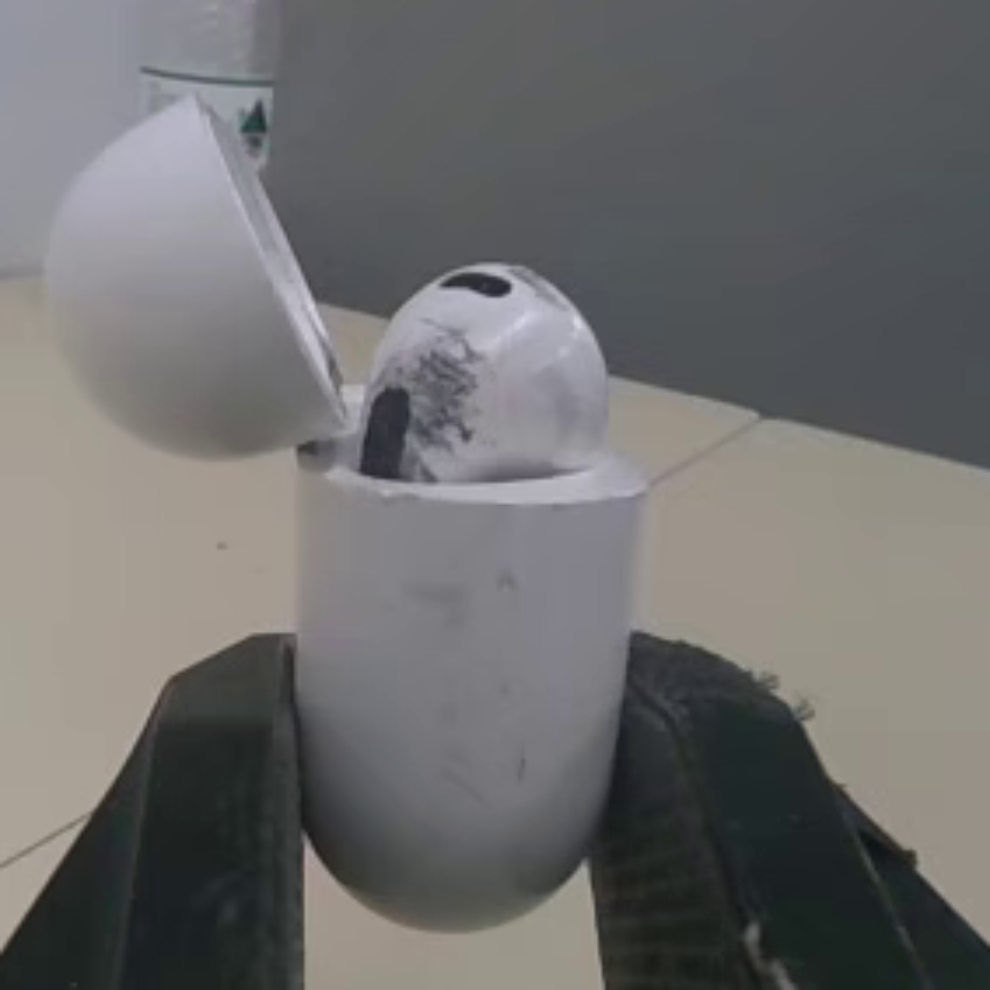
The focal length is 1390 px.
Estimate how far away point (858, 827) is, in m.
0.070
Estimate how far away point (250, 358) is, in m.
0.074
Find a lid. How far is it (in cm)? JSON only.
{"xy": [183, 320], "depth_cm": 7.3}
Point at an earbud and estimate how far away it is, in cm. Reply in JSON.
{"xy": [488, 386], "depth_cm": 7.5}
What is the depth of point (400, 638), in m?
0.077
